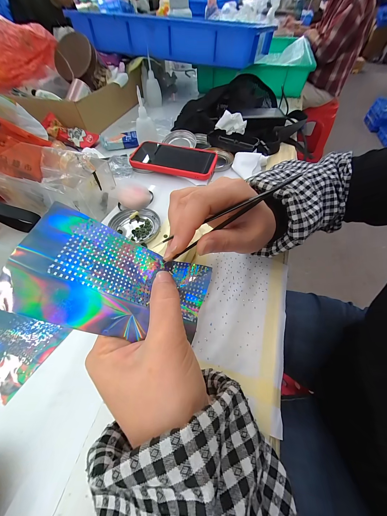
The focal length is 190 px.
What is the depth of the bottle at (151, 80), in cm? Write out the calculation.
Endpoints: (147, 47), (154, 107)
Real size ≈ 18.2 cm
Apparent size = √((154 - 147)² + (107 - 47)²) = 60 px
Distance = focal length · real size / apparent size = 190 · 18.2 / 60 = 57.6 cm
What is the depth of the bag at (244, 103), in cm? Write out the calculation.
Endpoints: (178, 114), (306, 120)
Real size ≈ 30.9 cm
Apparent size = √((306 - 178)² + (120 - 114)²) = 128 px
Distance = focal length · real size / apparent size = 190 · 30.9 / 128 = 45.9 cm
